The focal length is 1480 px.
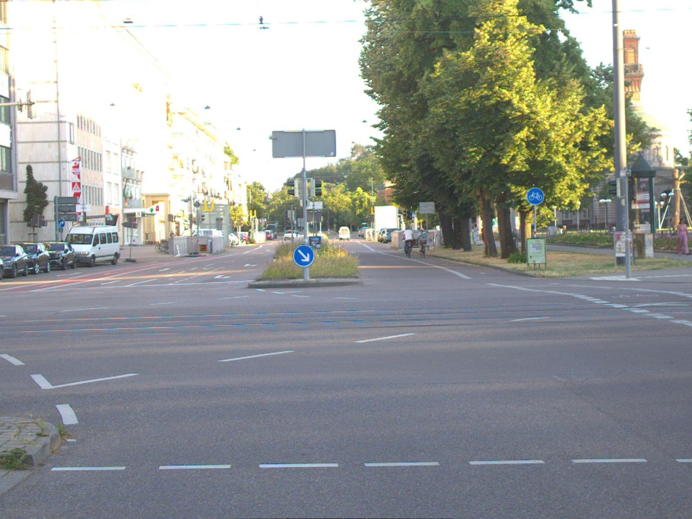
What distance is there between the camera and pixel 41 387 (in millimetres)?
15219

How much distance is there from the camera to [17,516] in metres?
8.36

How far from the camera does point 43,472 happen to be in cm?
980

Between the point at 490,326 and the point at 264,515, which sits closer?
the point at 264,515

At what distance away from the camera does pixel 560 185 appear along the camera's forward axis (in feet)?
192

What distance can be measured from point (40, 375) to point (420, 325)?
808cm

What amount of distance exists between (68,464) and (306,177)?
36.2 meters

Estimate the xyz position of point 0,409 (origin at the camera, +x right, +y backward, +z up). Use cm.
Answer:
(-315, -1349, -136)

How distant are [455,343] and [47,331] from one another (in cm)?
736

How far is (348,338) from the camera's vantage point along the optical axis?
20465 mm

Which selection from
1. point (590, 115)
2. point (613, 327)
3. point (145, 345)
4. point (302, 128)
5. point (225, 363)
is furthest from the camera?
point (590, 115)

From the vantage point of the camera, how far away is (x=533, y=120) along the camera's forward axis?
56.9m

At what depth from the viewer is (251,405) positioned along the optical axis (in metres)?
13.5

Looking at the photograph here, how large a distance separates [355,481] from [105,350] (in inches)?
401

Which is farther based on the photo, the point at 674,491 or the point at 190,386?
the point at 190,386

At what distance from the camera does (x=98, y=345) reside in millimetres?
19840

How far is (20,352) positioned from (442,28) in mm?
52792

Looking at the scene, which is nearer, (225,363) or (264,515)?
(264,515)

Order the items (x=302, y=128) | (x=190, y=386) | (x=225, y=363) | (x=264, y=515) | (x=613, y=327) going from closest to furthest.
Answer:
(x=264, y=515), (x=190, y=386), (x=225, y=363), (x=613, y=327), (x=302, y=128)

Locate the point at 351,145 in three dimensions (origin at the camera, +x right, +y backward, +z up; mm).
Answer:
(169, -46252, 3524)

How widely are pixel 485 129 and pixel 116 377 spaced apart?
150ft

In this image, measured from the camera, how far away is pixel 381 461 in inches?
405

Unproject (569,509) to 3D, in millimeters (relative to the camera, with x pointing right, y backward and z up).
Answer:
(1277, -8470, -1417)
